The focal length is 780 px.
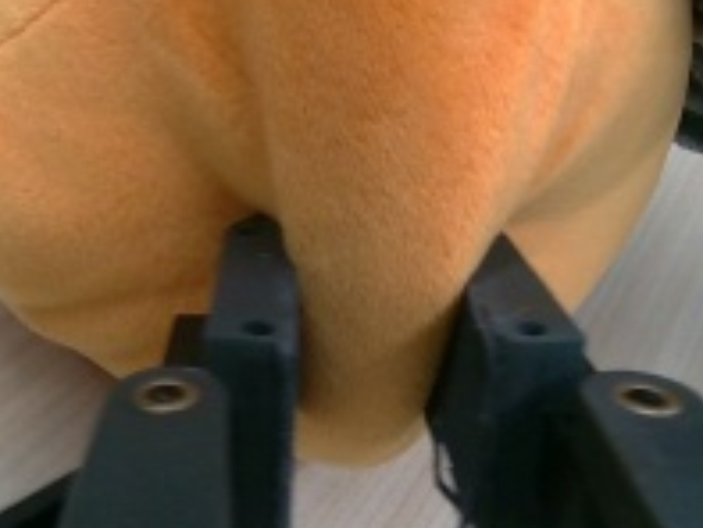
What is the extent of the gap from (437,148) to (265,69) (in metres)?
0.020

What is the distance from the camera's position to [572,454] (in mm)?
70

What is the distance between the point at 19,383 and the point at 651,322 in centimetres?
17.0

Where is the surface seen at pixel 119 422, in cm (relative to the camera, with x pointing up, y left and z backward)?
(-1.3, 1.9, -6.4)

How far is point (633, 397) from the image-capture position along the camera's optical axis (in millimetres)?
71

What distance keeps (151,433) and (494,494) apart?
0.035 m

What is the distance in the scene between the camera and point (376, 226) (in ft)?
0.274

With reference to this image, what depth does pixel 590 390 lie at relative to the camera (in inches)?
2.80

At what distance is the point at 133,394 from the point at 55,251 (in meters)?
0.037

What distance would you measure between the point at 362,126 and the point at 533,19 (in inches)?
0.84

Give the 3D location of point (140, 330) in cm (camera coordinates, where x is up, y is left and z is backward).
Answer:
(-0.9, 2.9, -10.6)

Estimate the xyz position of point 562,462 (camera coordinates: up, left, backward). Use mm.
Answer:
(-18, -19, -73)

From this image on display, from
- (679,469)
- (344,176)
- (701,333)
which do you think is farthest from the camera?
(701,333)

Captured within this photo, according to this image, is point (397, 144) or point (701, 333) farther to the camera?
point (701, 333)

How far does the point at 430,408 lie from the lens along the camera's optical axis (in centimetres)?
9.3

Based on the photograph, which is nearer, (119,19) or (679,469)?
(679,469)

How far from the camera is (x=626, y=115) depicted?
0.103 m

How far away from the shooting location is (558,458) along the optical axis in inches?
2.92

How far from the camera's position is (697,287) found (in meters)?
0.245

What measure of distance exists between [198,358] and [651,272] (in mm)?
188

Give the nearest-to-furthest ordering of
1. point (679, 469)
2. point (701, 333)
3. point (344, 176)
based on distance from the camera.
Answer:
1. point (679, 469)
2. point (344, 176)
3. point (701, 333)

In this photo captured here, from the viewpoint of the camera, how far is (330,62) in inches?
3.08
